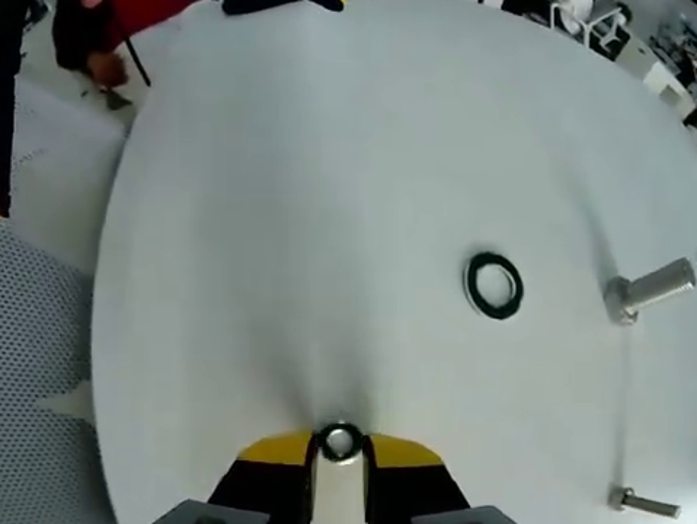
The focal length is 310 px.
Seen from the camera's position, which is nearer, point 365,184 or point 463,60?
point 365,184

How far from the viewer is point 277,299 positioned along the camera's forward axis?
0.130m

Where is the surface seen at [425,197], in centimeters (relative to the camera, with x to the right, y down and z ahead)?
(4.0, -3.4, 15.5)

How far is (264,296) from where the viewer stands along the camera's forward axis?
130 millimetres

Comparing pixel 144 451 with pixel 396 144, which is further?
pixel 396 144

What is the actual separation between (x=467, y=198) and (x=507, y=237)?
3.0 centimetres

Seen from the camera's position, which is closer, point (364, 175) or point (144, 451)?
point (144, 451)

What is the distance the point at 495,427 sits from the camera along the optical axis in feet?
0.372

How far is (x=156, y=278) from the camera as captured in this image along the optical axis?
0.425ft

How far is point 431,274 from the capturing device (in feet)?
0.455

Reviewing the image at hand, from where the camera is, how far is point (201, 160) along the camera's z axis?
0.518 feet

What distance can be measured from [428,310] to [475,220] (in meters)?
0.057

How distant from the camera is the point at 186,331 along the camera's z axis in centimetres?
12.1

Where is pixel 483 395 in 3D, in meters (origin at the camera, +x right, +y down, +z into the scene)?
(0.061, 0.057, 0.119)

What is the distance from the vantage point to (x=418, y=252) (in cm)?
14.2

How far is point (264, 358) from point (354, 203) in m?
0.084

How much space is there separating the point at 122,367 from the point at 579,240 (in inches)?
10.47

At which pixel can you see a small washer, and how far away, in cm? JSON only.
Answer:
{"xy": [339, 441], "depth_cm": 10.8}
